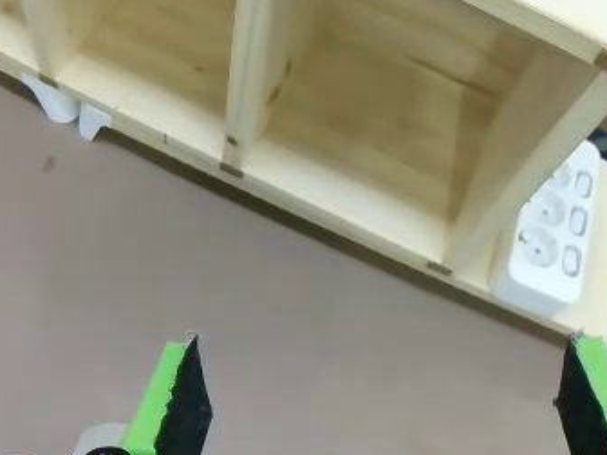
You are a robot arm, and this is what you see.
The camera is separated from the spot at column 308, row 269 by 58.2 cm.
The scene depth at the spot at column 295, row 76 is 58.0 cm.
The spot at column 465, row 89 has a depth from the camera of 60.1 cm.
Relative to the camera, the spot at column 196, row 392 sits at a depth of 13.5 cm.
As far as I can tell, the spot at column 457, row 439 is 53.2 cm from the camera.
